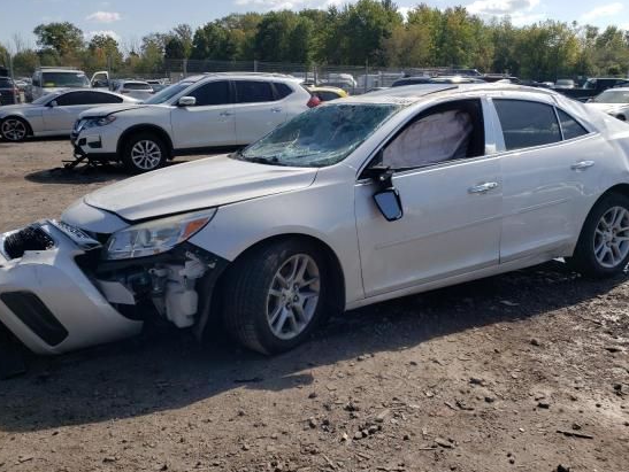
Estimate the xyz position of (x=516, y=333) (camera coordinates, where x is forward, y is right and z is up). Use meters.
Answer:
(4.40, 1.41, -0.68)

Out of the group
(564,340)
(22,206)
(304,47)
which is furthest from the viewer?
(304,47)

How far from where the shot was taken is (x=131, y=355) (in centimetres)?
404

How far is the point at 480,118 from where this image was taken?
4.74m

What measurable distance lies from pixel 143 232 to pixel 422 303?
7.53ft

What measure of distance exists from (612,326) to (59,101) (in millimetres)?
16342

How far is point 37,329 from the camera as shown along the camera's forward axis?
3619 mm

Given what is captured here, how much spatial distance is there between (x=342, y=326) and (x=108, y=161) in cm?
868

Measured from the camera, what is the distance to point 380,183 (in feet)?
13.5

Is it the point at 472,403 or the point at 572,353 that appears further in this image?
the point at 572,353

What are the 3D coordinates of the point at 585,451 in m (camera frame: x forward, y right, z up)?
(2.99, 1.29, -1.02)

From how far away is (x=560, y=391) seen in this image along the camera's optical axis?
11.8 feet

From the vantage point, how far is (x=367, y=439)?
3085 millimetres

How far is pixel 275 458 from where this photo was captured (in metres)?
2.94

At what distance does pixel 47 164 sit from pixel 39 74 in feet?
41.6

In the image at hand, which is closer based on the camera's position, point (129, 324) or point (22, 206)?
point (129, 324)

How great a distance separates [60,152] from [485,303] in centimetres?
1326

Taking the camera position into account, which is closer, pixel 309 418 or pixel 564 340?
pixel 309 418

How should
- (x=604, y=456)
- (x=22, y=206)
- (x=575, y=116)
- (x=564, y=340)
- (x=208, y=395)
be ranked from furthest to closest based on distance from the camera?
(x=22, y=206) → (x=575, y=116) → (x=564, y=340) → (x=208, y=395) → (x=604, y=456)

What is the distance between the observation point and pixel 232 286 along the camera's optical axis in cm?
368

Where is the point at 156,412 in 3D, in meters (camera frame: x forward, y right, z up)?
(3.36, -0.83, -0.94)

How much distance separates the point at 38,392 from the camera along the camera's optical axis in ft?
11.7

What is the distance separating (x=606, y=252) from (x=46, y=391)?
4.47 metres
